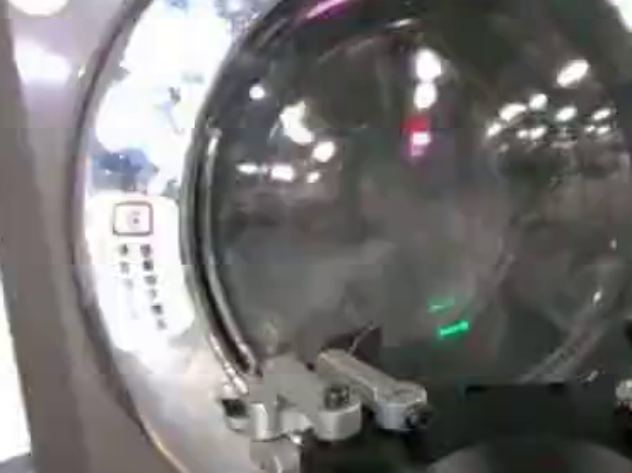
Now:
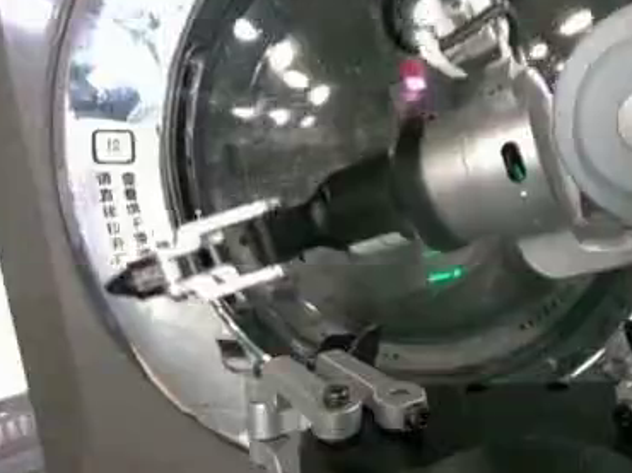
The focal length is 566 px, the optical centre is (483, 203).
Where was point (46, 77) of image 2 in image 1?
[67, 150]
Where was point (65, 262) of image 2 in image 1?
[79, 335]
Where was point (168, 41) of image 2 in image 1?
[188, 115]
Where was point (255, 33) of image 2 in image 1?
[269, 98]
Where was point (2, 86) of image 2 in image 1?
[22, 160]
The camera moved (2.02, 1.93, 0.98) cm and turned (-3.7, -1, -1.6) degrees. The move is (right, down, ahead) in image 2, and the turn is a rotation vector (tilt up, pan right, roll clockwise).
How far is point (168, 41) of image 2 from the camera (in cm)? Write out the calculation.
Same point in image 1: (188, 115)
Lens distortion: small
With the camera's turn undone = (188, 115) rotated by (3.7, 1, 1.6) degrees = (200, 70)
Parallax in x = 200 − 168 = 32 px
Pixels from centre = 200 − 483 = -283 px
Depth = (focal length × move right − pixels from centre × move ahead) / parallax = (566 × 2.02 − (-283) × 0.98) / 32 = (1143.32 − (-277.34)) / 32 = 1420.66 / 32 = 44.4 cm
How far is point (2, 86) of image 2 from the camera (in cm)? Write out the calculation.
Same point in image 1: (22, 160)
Lens distortion: small
With the camera's turn undone = (22, 160) rotated by (3.7, 1, 1.6) degrees = (37, 111)
Parallax in x = 37 − 2 = 35 px
Pixels from centre = 37 − 483 = -446 px
Depth = (focal length × move right − pixels from centre × move ahead) / parallax = (566 × 2.02 − (-446) × 0.98) / 35 = (1143.32 − (-437.08)) / 35 = 1580.4 / 35 = 45.2 cm
